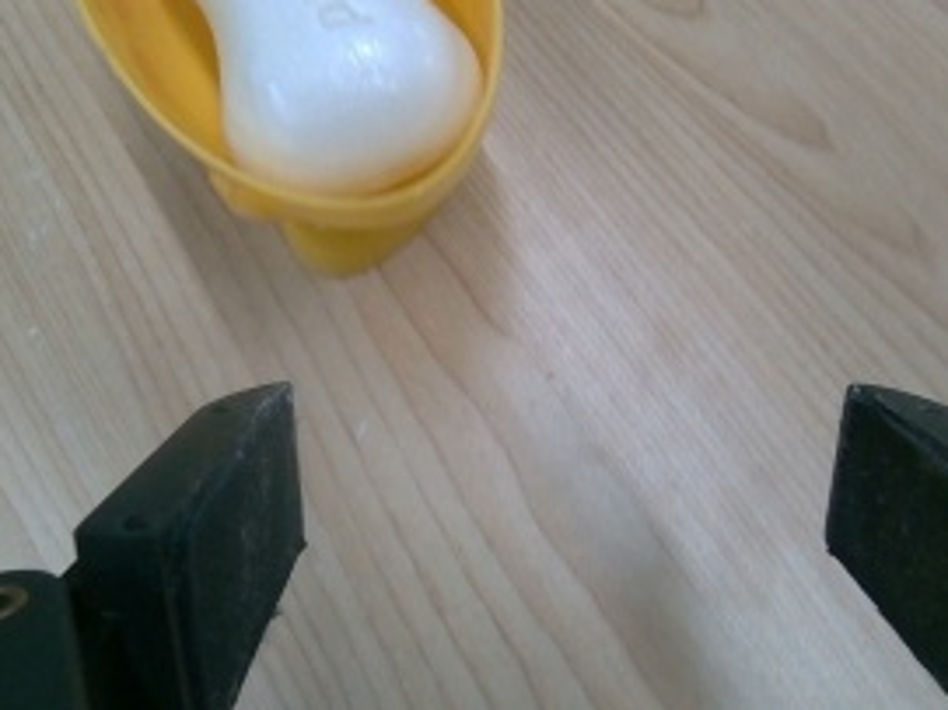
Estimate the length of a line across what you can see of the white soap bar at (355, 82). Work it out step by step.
True size ~ 4.8 cm
Edges: (222, 82), (480, 82)
Size in pixels = 480 - 222 = 258 px
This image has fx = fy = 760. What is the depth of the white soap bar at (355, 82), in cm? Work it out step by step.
Depth = focal length * true size / size in pixels = 760 * 4.8 / 258 = 14.1 cm
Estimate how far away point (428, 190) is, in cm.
14.2
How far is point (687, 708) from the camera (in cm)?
15.4
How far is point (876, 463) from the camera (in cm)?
9.1
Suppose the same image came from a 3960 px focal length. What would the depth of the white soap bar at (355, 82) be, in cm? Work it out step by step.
Depth = focal length * true size / size in pixels = 3960 * 4.8 / 258 = 73.7 cm
